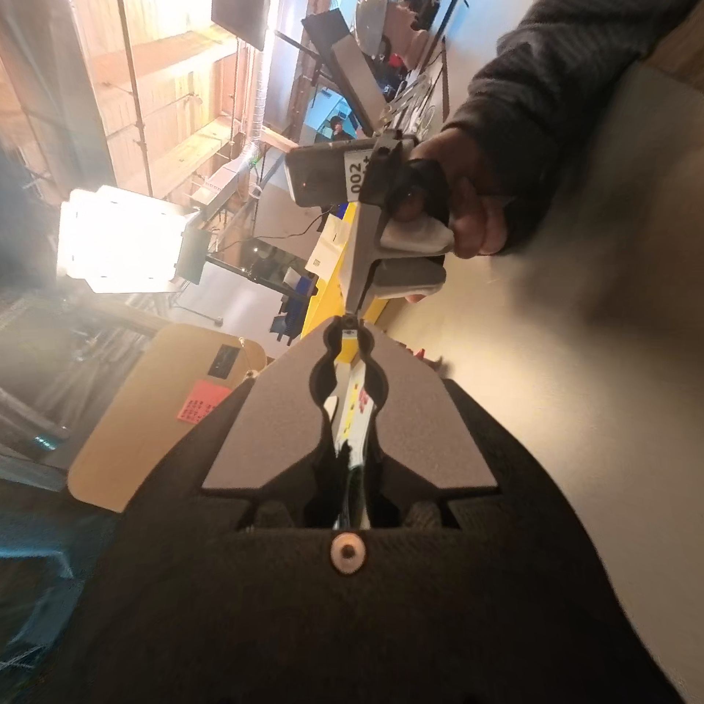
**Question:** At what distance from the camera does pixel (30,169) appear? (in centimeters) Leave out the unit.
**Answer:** 255

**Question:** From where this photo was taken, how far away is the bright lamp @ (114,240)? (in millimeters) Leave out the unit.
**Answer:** 744

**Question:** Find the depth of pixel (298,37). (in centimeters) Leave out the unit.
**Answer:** 463

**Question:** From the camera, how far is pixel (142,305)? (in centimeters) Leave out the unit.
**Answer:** 345

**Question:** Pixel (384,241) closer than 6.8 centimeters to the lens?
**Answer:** No.

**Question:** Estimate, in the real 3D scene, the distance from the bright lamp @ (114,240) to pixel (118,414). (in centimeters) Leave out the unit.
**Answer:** 48

